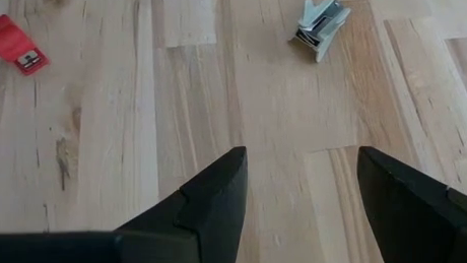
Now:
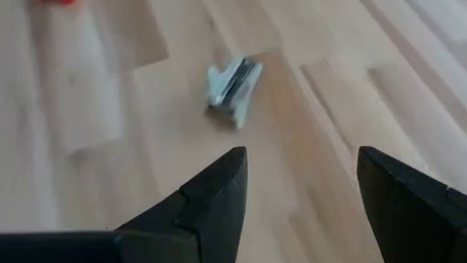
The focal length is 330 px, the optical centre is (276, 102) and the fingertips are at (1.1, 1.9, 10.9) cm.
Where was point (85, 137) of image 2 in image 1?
[182, 37]
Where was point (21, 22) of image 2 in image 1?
out of view
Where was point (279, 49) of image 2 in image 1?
[368, 0]
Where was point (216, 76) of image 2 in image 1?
[311, 7]
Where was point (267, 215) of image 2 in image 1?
[327, 144]
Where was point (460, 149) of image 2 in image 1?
out of view
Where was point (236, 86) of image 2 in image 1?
[324, 22]
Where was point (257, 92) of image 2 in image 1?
[339, 34]
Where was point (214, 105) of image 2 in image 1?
[304, 30]
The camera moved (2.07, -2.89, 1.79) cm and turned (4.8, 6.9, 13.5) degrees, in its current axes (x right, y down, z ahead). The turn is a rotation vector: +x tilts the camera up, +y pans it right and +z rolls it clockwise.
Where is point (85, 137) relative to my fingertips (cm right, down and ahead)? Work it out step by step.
In image 1: (182, 37)
Lens distortion: small
Without the rotation = (182, 37) rotated by (-4.8, -6.9, -13.5) degrees = (129, 92)
Disparity in y = 92 - 137 = -45 px
Pixels from centre = 92 - 102 = -10 px
Depth = (focal length * move down - pixels from centre * move ahead) / disparity = (330 * (-2.89) - (-10) * 1.79) / (-45) = (-953.7 - (-17.9)) / (-45) = -935.8 / (-45) = 20.8 cm
Right of the camera ≈ -12.2 cm
Down from the camera ≈ 2.2 cm
From the fingertips = (right, down, depth) - fingertips = (-12.2, 2.2, 20.8) - (1.1, 1.9, 10.9) = (-13.3, 0.3, 9.9) cm
If I closed now, would that point be between the fingertips? no
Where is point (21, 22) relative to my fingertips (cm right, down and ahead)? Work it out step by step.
In image 1: out of view, so can't triangulate
Depth by eye ≈ 24.4 cm
Right of the camera ≈ -19.1 cm
Down from the camera ≈ -5.9 cm
From the fingertips = (right, down, depth) - fingertips = (-19.1, -5.9, 24.4) - (1.1, 1.9, 10.9) = (-20.2, -7.8, 13.5) cm
If I closed now, would that point be between the fingertips? no
